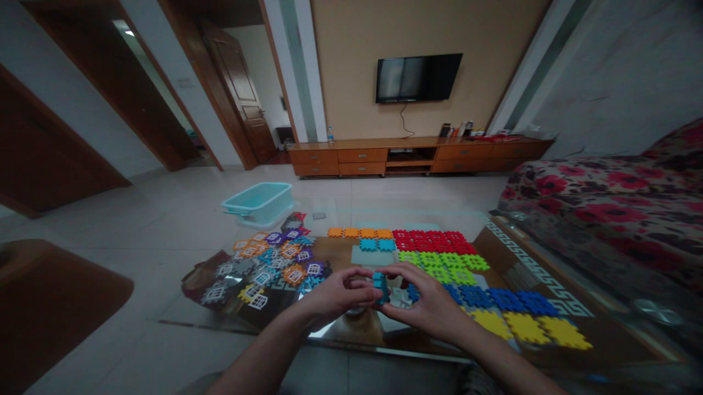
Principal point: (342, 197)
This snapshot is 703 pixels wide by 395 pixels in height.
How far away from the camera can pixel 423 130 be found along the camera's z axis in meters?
1.939

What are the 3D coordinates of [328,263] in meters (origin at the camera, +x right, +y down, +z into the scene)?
(-0.069, 0.430, 0.830)

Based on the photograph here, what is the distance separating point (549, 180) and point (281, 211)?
1300 mm

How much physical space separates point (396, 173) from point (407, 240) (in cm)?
154.4

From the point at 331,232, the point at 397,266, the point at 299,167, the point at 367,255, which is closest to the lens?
the point at 397,266

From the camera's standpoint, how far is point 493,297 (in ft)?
1.247

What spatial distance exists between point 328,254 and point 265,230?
363 mm

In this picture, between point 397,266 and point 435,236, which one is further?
point 435,236

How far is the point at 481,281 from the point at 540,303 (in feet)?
1.383

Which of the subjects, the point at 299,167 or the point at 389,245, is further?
the point at 299,167

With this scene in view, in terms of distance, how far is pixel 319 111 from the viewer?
70.33 inches

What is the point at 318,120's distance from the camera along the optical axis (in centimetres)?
185.4

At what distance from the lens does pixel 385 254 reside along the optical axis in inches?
20.19

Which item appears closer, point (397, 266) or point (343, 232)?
point (397, 266)

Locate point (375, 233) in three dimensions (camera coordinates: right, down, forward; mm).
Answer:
(116, 166, 587)

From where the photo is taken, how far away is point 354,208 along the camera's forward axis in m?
1.950

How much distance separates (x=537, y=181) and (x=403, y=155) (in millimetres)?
1243

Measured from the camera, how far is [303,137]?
2.019 m

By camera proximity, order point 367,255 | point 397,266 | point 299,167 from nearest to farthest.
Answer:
point 397,266 < point 367,255 < point 299,167

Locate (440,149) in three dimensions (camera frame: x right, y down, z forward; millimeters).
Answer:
(991, -630, 1711)

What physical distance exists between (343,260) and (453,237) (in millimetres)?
473

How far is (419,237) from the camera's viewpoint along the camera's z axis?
561mm

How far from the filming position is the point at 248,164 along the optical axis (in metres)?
2.583
